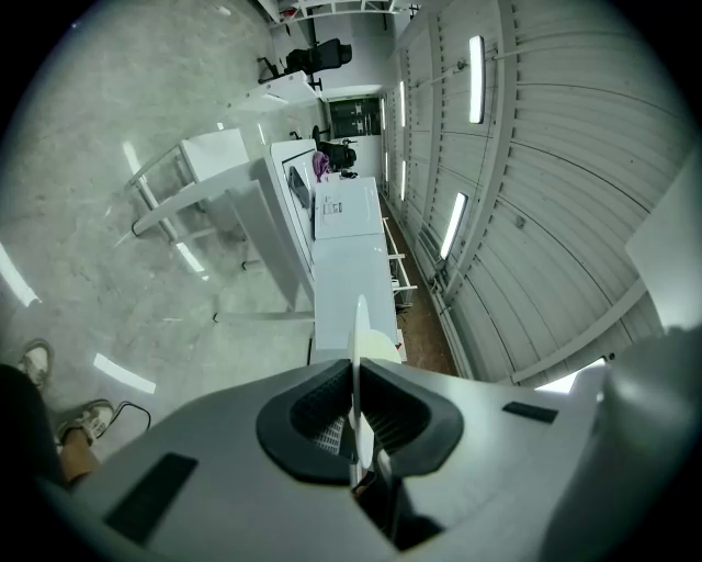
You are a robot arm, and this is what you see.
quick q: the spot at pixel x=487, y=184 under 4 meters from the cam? Yes
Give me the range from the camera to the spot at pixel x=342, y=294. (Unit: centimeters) Approximately 50.1 centimeters
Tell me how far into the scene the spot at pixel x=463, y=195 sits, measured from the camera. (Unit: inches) Approximately 77.9 inches
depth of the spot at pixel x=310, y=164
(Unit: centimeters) Approximately 62.4 centimeters
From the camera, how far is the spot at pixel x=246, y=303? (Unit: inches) Approximately 48.7 inches
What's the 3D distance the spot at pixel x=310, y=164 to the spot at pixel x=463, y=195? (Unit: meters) Approximately 2.337 meters
